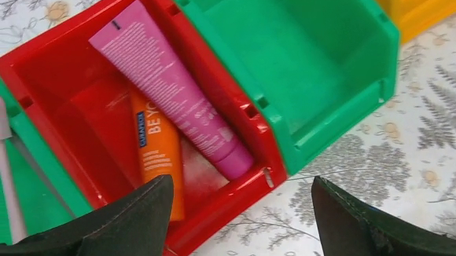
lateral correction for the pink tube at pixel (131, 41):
8.1 centimetres to the left
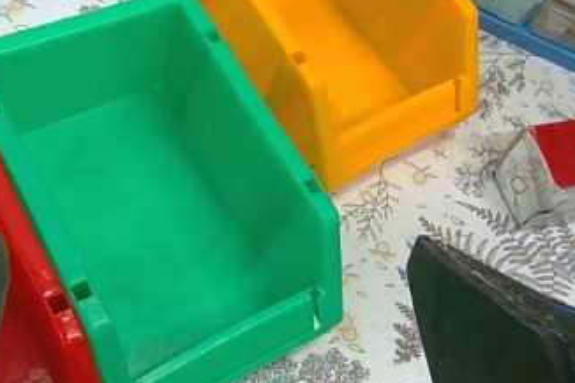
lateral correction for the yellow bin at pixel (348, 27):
8.8 centimetres to the right
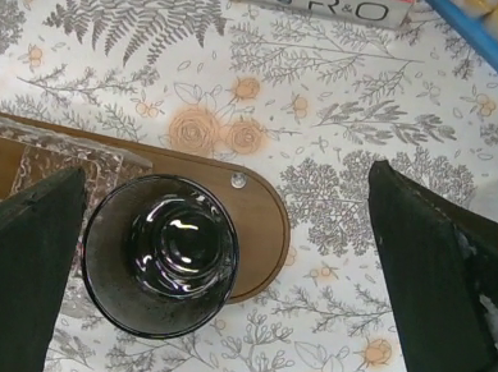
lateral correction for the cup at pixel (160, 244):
4.1 centimetres to the left
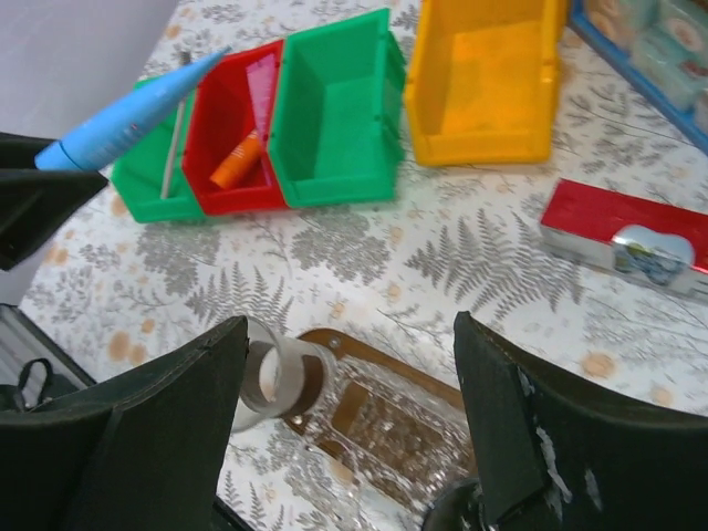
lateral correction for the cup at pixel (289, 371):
4.5 centimetres to the left
